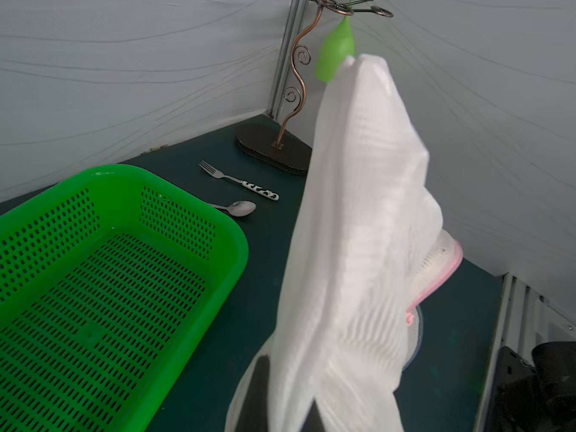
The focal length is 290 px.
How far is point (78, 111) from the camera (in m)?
0.485
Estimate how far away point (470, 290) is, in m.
0.590
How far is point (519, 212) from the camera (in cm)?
59.8
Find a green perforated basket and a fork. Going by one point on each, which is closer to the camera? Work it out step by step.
Green perforated basket: at (38, 333), depth: about 34.3 cm
Fork: at (207, 167), depth: about 62.3 cm
Depths: 34.3 < 62.3
Closer to the camera: green perforated basket
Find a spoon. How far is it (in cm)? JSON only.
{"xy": [241, 208], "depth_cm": 55.3}
